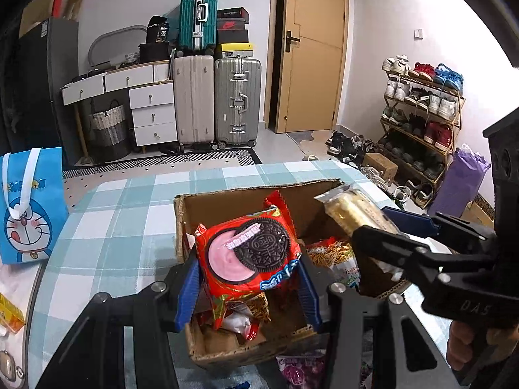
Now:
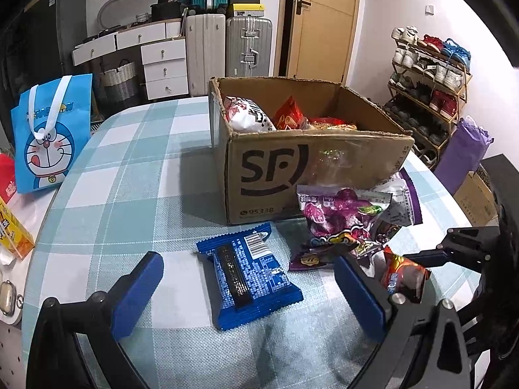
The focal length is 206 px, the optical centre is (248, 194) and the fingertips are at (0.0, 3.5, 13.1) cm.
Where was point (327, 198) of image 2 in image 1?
[309, 359]
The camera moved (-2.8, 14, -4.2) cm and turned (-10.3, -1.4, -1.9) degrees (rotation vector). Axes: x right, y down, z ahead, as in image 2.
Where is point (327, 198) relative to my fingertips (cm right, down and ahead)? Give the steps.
Match in image 1: (309, 359)
Lens distortion: too large to triangulate
Depth by eye ≈ 22.7 cm
Right of the camera ≈ 9.1 cm
Down from the camera ≈ 0.5 cm
Offset = (right, down, depth) − fingertips = (9.1, 0.5, 22.7) − (0.0, 3.5, 13.1) = (9.1, -3.0, 9.6) cm
Between the fingers? no
